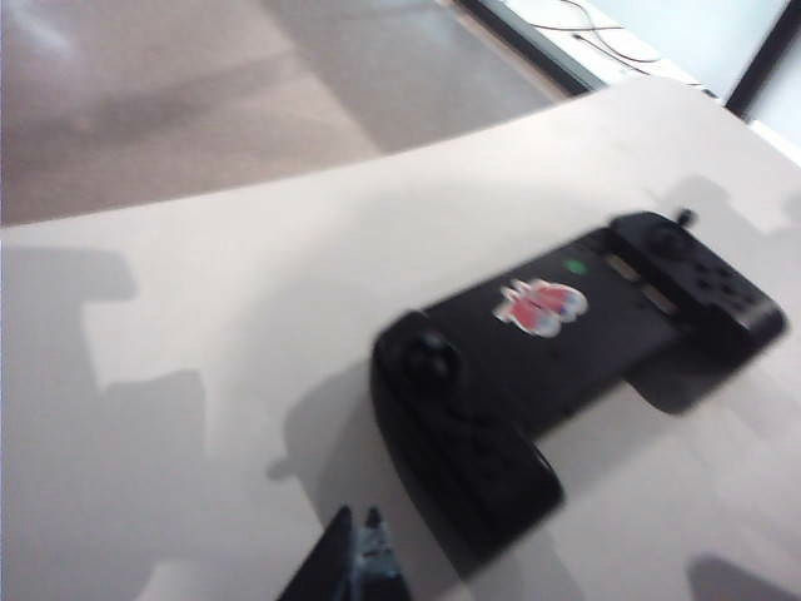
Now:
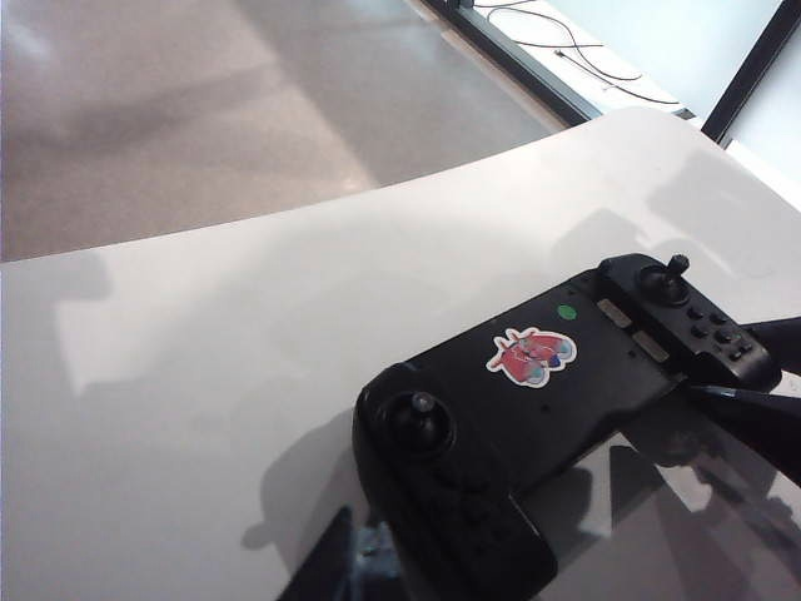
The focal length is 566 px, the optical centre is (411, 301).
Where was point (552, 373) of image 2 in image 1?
[563, 325]
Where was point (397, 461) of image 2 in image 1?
[411, 397]
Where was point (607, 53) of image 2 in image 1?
[627, 35]
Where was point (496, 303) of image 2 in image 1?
[506, 259]
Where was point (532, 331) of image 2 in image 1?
[542, 284]
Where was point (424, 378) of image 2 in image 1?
[436, 325]
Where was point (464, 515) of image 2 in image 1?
[475, 445]
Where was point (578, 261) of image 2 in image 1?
[589, 220]
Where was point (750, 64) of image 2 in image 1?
[771, 41]
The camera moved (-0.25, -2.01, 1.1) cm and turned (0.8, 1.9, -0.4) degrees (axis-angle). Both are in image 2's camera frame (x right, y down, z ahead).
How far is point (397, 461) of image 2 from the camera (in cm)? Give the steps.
Same point in image 1: (411, 397)
Lens distortion: small
With the camera's turn undone = (411, 397) rotated by (-0.8, -1.9, 0.4) degrees = (392, 405)
Disparity in y = 405 - 461 = -56 px
Pixels from centre = 405 - 301 = 104 px
Depth = (focal length * move down - pixels from centre * move ahead) / disparity = (566 * (-2.01) - 104 * 1.1) / (-56) = (-1137.66 - 114.4) / (-56) = -1252.06 / (-56) = 22.4 cm
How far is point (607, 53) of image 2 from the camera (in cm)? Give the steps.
Same point in image 1: (627, 35)
Lens distortion: small
With the camera's turn undone = (627, 35) rotated by (-0.8, -1.9, 0.4) degrees = (606, 49)
Disparity in y = 49 - 53 = -4 px, too small to triangulate
Depth ~ 195.4 cm
